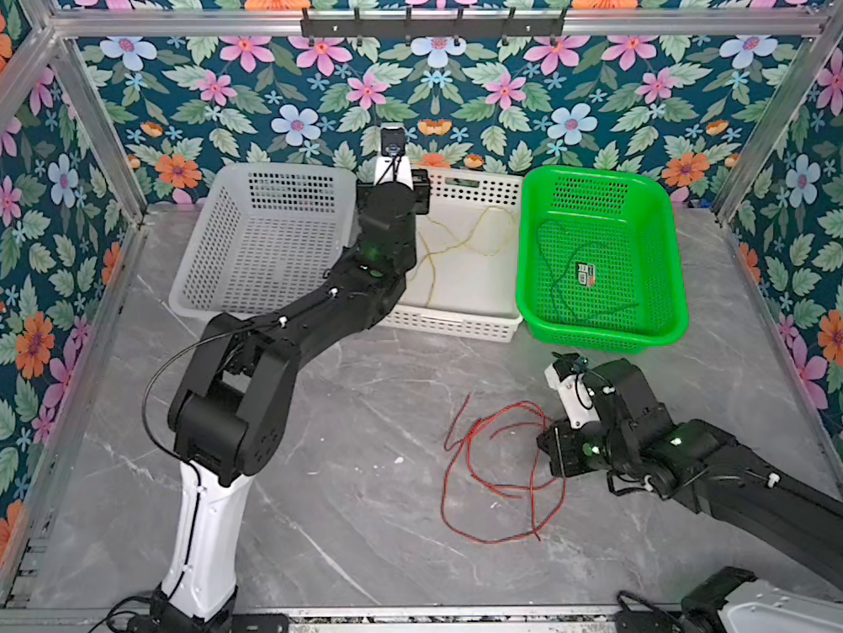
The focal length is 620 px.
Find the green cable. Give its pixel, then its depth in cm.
(556, 284), 109.4 cm
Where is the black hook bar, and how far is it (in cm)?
(357, 26), 93.4 cm
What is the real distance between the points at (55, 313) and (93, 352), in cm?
10.3
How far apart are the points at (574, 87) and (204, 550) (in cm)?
88.8
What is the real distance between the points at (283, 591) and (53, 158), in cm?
74.9
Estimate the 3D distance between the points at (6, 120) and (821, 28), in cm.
120.7
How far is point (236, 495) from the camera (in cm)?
57.4
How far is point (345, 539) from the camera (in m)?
0.84
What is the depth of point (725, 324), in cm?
105.6
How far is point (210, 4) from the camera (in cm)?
93.2
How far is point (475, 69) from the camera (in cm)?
103.2
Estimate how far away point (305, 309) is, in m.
0.64
